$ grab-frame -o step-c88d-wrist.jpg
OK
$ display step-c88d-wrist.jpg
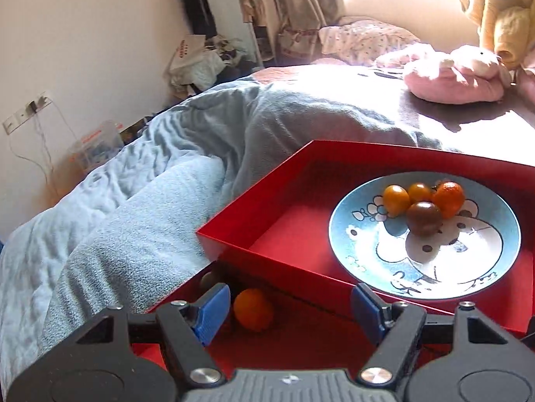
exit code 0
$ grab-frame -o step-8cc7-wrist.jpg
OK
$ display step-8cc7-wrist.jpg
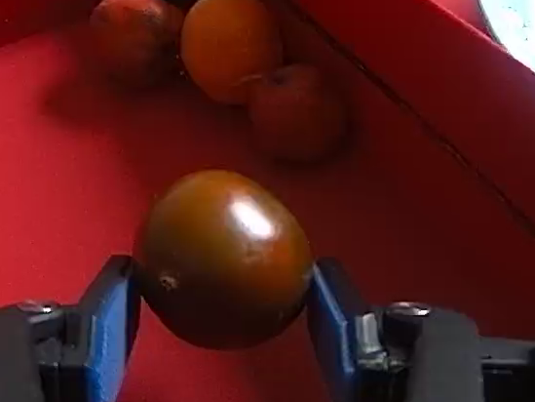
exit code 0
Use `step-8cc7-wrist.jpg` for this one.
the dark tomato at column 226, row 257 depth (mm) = 135
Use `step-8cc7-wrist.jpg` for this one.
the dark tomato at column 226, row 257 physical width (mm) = 34
